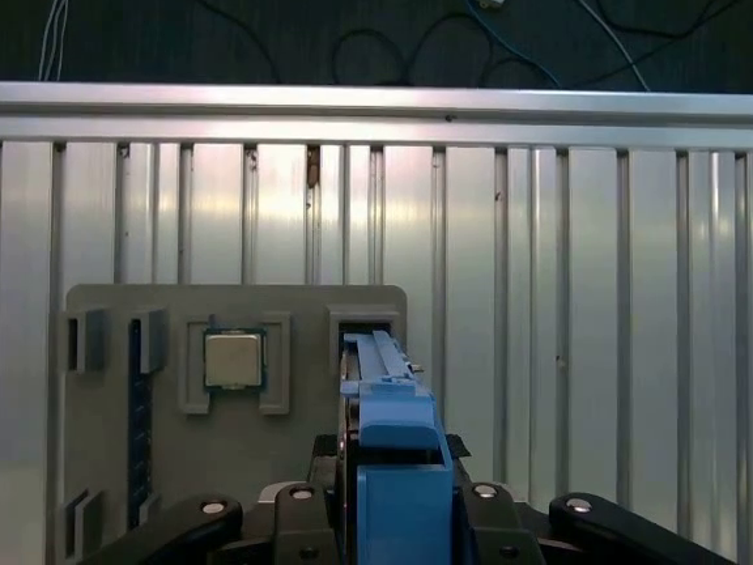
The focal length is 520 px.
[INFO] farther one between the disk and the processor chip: processor chip
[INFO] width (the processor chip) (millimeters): 33
